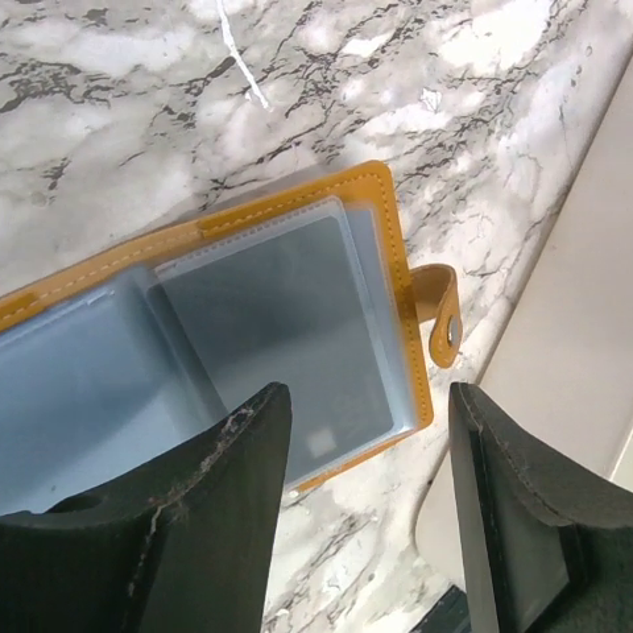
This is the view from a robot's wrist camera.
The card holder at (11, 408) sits 8 centimeters from the gripper's fingertips.
